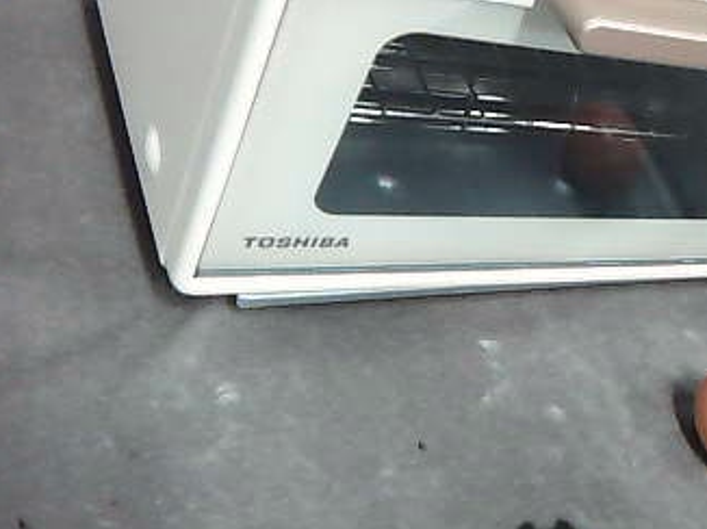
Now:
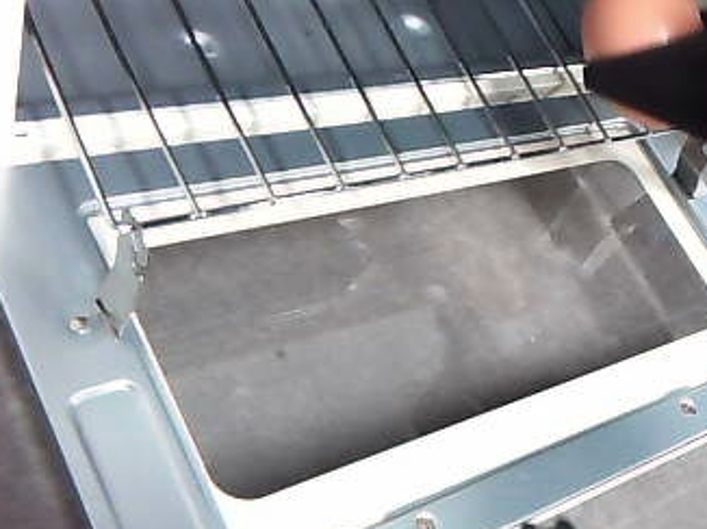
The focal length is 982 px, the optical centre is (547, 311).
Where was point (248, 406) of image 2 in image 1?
[391, 485]
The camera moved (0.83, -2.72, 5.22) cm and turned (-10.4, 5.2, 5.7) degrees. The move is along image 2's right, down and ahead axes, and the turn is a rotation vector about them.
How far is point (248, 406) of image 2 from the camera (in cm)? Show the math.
Match in image 1: (391, 485)
Lens distortion: small
Without the rotation = (391, 485) rotated by (10.4, -5.2, -5.7) degrees = (311, 326)
Parallax in y = 326 - 406 = -80 px
Pixels from centre = 326 - 311 = 15 px
Depth = (focal length * move down - pixels from centre * move ahead) / parallax = (982 * (-2.72) - 15 * 5.22) / (-80) = (-2671.04 - 78.3) / (-80) = -2749.34 / (-80) = 34.4 cm
